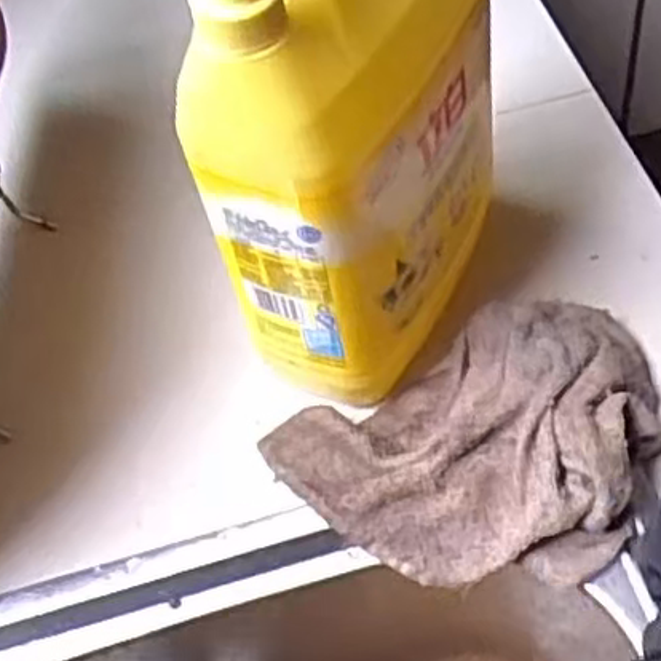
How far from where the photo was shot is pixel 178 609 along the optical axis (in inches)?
19.56

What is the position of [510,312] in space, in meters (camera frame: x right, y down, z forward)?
(0.093, -0.009, 0.521)

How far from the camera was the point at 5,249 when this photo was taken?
2.071 feet

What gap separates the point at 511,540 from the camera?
0.472 meters

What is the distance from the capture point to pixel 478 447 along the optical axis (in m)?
0.489

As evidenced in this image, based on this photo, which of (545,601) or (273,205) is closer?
(273,205)

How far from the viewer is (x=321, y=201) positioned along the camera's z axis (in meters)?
0.405

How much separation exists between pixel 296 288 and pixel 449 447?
0.107 metres

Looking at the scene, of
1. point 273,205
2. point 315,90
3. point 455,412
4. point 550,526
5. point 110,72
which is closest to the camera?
point 315,90

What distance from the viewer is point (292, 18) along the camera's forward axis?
1.229ft

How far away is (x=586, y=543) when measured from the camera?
1.554 feet

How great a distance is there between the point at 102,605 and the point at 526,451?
21.4 centimetres

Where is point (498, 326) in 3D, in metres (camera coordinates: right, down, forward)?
(0.087, -0.002, 0.520)

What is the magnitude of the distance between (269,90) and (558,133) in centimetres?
32.8

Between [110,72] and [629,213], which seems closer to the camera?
[629,213]

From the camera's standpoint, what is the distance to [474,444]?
486 mm

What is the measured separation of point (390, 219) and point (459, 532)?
156 mm

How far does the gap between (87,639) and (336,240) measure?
22.8cm

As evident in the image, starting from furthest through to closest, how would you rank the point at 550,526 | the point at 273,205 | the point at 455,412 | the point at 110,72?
the point at 110,72 → the point at 455,412 → the point at 550,526 → the point at 273,205

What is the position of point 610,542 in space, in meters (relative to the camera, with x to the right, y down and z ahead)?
(0.134, 0.101, 0.474)

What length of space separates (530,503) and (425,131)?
0.176 metres

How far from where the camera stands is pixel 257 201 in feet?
1.370

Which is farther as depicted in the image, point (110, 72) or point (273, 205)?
point (110, 72)
